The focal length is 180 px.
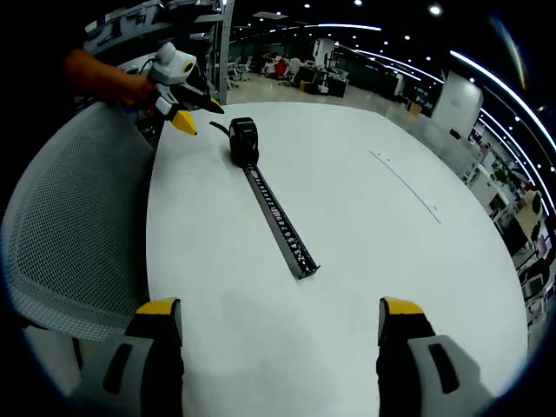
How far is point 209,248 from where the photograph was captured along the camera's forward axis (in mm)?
232

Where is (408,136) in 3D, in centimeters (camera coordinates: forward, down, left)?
(75.5, -42.4, -69.3)

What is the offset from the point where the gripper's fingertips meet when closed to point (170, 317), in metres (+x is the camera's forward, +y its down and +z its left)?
(-0.052, -0.007, 0.063)

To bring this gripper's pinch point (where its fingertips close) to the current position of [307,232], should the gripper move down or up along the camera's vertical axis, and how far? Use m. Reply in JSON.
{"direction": "up", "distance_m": 0.036}

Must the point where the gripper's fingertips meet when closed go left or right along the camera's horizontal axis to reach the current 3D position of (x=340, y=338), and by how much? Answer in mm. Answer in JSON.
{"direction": "right", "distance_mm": 66}

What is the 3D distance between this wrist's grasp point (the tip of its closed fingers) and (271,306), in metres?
0.084

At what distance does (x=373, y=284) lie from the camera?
0.225 m

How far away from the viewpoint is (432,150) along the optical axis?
0.762m

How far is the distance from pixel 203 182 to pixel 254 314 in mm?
239

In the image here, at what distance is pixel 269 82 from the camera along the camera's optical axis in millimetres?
4235

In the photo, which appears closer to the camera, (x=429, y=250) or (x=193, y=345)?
(x=193, y=345)

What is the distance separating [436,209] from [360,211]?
284 millimetres

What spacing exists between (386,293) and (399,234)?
4.97 inches

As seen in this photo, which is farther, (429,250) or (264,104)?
(264,104)

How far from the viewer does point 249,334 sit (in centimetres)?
16.9

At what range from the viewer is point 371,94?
4.684 meters

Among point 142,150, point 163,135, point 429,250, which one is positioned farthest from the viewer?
point 163,135

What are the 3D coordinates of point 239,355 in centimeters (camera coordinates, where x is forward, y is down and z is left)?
(15.2, 15.2, 4.5)

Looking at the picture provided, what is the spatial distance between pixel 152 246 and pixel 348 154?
0.485 meters

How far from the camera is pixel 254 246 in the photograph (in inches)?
9.62

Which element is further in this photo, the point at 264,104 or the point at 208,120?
the point at 264,104

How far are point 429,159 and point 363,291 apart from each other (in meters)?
0.783

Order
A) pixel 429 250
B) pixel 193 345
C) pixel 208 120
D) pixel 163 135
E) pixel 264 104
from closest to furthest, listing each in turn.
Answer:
pixel 193 345 < pixel 429 250 < pixel 163 135 < pixel 208 120 < pixel 264 104

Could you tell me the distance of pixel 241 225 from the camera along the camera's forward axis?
10.35 inches

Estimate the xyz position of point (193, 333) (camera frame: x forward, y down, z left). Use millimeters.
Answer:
(158, 133, 99)

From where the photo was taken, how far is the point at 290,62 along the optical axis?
12.536ft

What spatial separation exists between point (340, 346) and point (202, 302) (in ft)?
0.562
